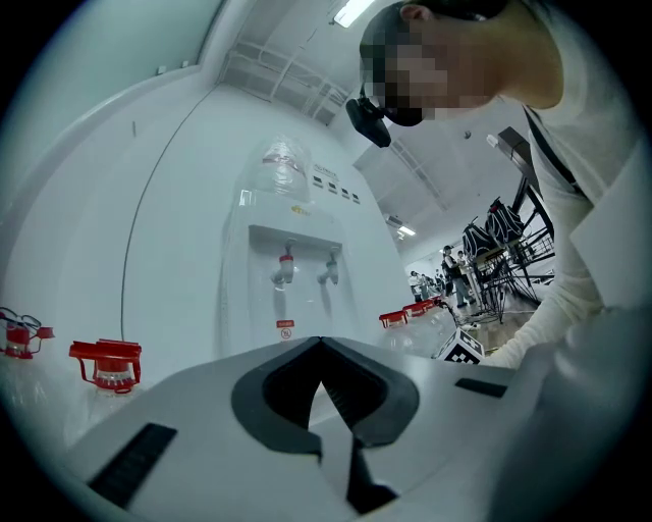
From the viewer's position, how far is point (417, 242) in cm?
609.7

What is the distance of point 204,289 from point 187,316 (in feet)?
0.314

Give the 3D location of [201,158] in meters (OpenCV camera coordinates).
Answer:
(-0.612, -0.508, 0.556)

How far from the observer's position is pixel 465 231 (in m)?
1.521

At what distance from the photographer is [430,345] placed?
0.562 m

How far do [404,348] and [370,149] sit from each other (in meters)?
1.991

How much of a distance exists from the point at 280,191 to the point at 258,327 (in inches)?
15.04

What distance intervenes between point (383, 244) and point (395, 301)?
50.2cm

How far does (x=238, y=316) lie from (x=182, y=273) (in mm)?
354

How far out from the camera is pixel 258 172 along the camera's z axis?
0.455 meters

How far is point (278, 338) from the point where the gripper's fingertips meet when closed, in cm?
18.4

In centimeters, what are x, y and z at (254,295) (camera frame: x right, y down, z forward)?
(-12.2, 6.0, 25.0)

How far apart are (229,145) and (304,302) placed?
1016 millimetres

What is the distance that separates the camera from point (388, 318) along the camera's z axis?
0.587m

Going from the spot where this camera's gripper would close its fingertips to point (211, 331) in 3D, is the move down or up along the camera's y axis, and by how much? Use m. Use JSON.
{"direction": "down", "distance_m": 0.152}

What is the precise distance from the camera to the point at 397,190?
13.022 ft

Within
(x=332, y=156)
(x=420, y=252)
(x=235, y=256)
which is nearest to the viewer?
(x=235, y=256)

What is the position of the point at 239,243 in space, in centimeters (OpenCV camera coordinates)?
(-14.7, -3.0, 24.7)

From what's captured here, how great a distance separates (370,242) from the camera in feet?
3.739

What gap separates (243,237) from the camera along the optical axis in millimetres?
256

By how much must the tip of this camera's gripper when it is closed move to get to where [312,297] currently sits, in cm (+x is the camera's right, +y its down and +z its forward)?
(-3.4, 2.7, 22.0)

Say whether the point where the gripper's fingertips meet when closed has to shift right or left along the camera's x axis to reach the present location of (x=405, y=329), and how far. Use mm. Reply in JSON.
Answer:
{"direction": "right", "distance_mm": 341}

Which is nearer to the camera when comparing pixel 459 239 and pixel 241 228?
pixel 241 228

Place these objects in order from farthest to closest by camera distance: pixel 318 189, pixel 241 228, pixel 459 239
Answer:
pixel 459 239
pixel 318 189
pixel 241 228

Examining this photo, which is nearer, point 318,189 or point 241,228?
point 241,228

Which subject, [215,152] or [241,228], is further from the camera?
[215,152]

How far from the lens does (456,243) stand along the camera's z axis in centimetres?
483.0
